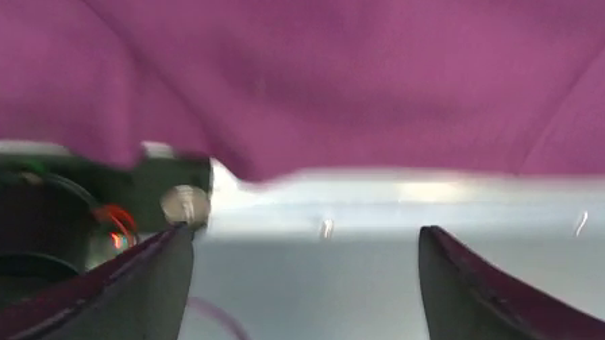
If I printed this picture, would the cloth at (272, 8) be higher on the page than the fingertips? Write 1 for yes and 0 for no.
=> 1.
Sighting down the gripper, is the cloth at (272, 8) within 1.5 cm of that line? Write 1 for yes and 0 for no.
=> 0
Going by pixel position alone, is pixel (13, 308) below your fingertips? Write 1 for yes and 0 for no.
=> 1.
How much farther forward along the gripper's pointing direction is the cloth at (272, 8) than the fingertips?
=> Estimated 14.9 cm.
